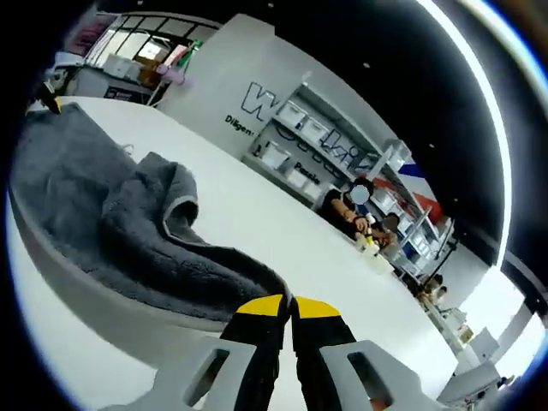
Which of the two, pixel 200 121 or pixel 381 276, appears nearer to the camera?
pixel 381 276

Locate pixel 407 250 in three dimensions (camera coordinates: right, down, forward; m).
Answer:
(3.041, 0.913, 3.700)

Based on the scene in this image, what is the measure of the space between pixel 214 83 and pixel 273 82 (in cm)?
88.7

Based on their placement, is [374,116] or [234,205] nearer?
[234,205]

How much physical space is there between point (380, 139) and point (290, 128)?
1835 millimetres

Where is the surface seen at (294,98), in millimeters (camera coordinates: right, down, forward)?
(153, -1694, 2289)

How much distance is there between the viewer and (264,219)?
512 mm

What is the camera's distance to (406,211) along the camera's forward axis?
3306 mm

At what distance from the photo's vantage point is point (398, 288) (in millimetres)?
998

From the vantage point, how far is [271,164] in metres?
2.29

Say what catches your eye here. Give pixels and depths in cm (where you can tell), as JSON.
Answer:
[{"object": "table", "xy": [282, 249], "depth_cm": 42.5}, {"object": "towel", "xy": [111, 223]}]

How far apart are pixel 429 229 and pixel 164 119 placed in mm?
4753

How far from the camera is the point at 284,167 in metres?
2.75

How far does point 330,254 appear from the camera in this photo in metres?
0.63

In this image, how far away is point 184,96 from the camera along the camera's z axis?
1.95 metres

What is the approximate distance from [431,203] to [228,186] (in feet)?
15.85

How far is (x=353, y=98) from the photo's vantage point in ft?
7.87

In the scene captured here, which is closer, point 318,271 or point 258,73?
point 318,271
